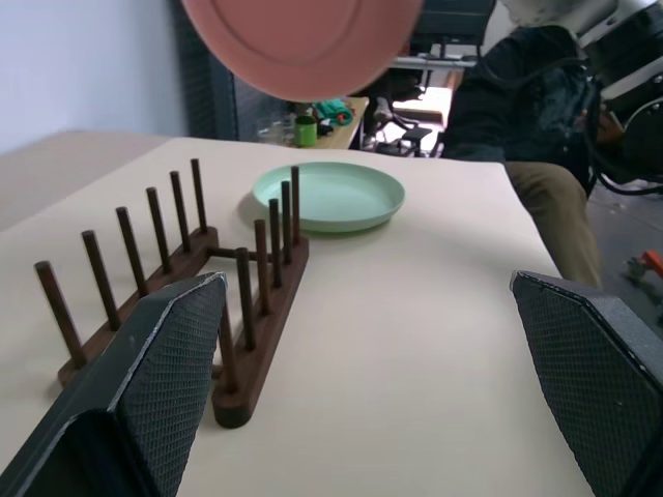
Prompt: depth of the point at (x=362, y=184)
Round it. Reply in plain English.
Response: The point at (x=362, y=184) lies at roughly 59 centimeters from the camera.

Prompt: which is nearer, the point at (x=559, y=105) or the point at (x=637, y=378)
Reply in plain English.
Response: Of the two, the point at (x=559, y=105) and the point at (x=637, y=378), the one nearest the camera is the point at (x=637, y=378).

Prompt: Camera-to-point at (x=295, y=188) range? Round it. Reply in plain English.
Response: From where the picture was taken, the point at (x=295, y=188) is about 35 centimeters away.

Prompt: How far does the point at (x=588, y=364) lie from the point of view of this shot? Round it. Reply in plain English.
Response: The camera sees the point at (x=588, y=364) at a depth of 7 centimeters.

Prompt: The point at (x=568, y=15) — depth? Round it. Reply in plain English.
Response: The point at (x=568, y=15) has a depth from the camera of 32 centimeters.

Prompt: Looking at this photo, what's the depth of the point at (x=298, y=66)? Round it. Reply in plain English.
Response: Measured from the camera, the point at (x=298, y=66) is 31 centimeters away.

Prompt: How far off is the point at (x=637, y=378) from the point at (x=298, y=66)? Round it. Reply in plain English.
Response: The distance separating the point at (x=298, y=66) and the point at (x=637, y=378) is roughly 31 centimeters.

